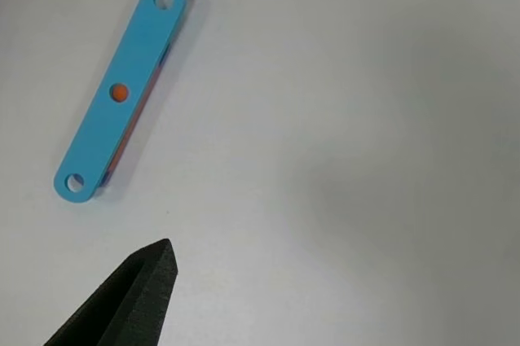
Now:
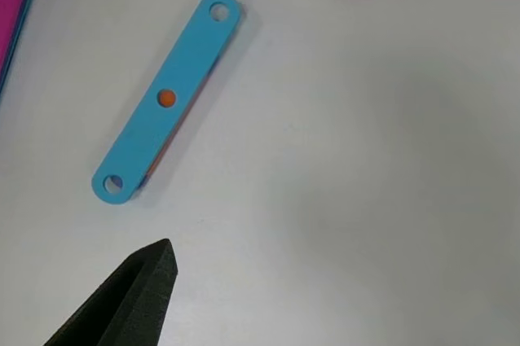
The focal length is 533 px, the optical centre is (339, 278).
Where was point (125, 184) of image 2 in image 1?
[87, 182]
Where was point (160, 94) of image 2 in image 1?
[113, 88]
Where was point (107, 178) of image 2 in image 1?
[68, 177]
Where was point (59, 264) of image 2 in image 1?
[33, 266]
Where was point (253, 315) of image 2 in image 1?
[226, 303]
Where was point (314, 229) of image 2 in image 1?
[280, 214]
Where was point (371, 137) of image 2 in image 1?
[330, 115]
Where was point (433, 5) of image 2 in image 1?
out of view
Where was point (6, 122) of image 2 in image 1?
out of view
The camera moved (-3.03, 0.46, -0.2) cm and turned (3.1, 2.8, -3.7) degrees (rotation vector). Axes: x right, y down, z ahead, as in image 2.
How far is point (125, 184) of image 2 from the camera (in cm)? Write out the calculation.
Match in image 1: (87, 182)
Lens distortion: small
Corrected for the turn = (87, 182) rotated by (-3.1, -2.8, 3.7) degrees = (63, 192)
Shift in x = 63 - 125 = -62 px
Pixels from centre = 63 - 339 = -276 px
Depth = (focal length · move right - pixels from centre · move ahead) / shift = (533 · (-3.03) - (-276) · (-0.2)) / (-62) = (-1614.99 - 55.2) / (-62) = -1670.19 / (-62) = 26.9 cm
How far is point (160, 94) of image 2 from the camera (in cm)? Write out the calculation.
Match in image 1: (113, 88)
Lens distortion: small
Corrected for the turn = (113, 88) rotated by (-3.1, -2.8, 3.7) degrees = (98, 101)
Shift in x = 98 - 160 = -62 px
Pixels from centre = 98 - 339 = -241 px
Depth = (focal length · move right - pixels from centre · move ahead) / shift = (533 · (-3.03) - (-241) · (-0.2)) / (-62) = (-1614.99 - 48.2) / (-62) = -1663.19 / (-62) = 26.8 cm
